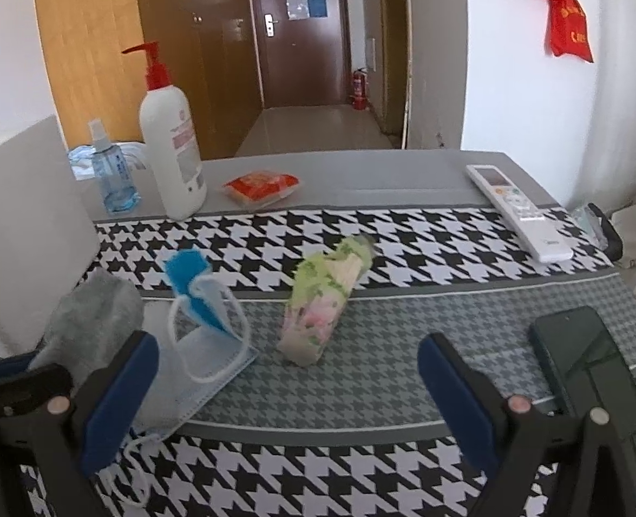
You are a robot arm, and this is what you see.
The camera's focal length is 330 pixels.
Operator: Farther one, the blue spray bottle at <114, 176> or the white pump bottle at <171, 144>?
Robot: blue spray bottle
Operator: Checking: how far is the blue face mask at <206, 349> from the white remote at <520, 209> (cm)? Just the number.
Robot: 32.7
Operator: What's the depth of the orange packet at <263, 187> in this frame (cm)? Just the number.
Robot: 34.6
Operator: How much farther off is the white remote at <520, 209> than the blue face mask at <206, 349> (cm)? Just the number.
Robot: 9.4
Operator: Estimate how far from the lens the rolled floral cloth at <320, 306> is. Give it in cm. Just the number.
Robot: 19.6
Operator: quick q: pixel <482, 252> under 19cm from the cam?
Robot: no
